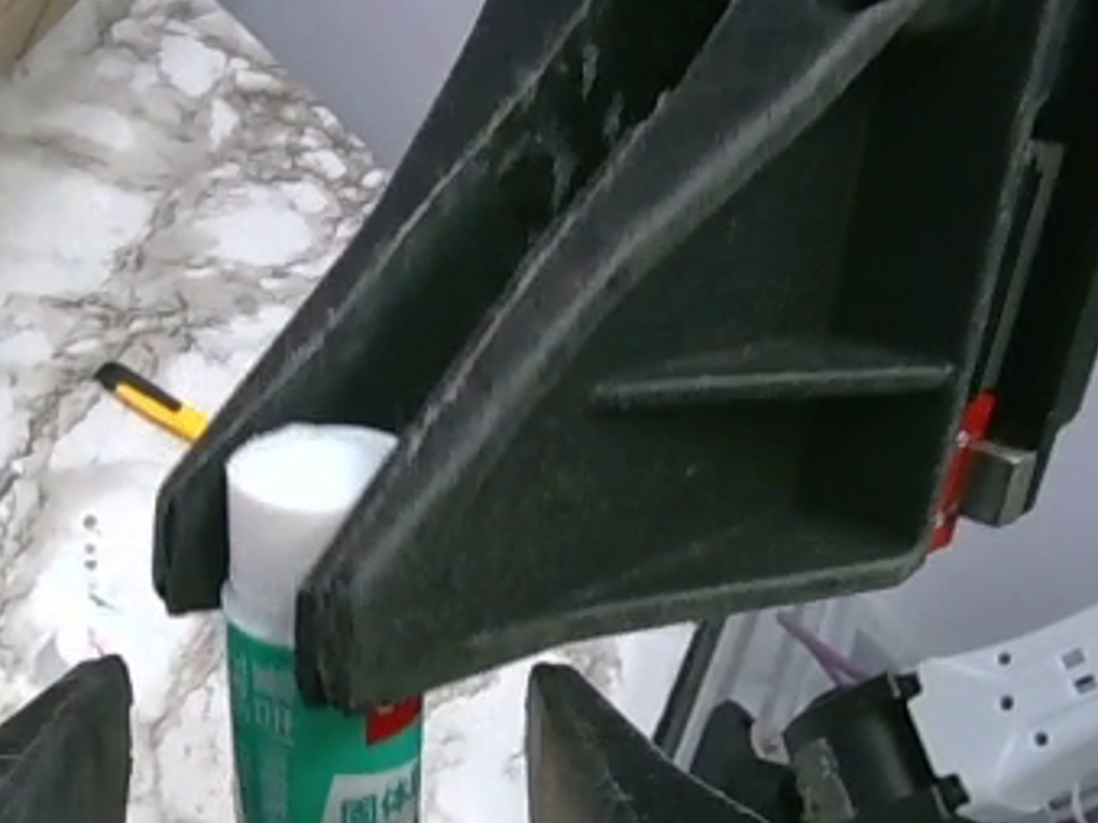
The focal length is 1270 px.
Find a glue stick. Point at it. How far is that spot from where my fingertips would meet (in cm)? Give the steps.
Where the fingertips would meet: at (329, 692), depth ≈ 14.9 cm
Glue stick: at (328, 782), depth ≈ 12.2 cm
Ahead = object depth − fingertip depth = 12.2 − 14.9 = -2.7 cm
Right of the fingertips ≈ 0.1 cm
Down from the fingertips ≈ 0.5 cm
Straight-line distance = √(ahead² + right² + down²) = √((-2.7)² + 0.1² + 0.5²) = 2.7 cm
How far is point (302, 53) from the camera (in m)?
0.817
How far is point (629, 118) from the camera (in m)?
0.140
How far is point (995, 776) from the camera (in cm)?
49.1
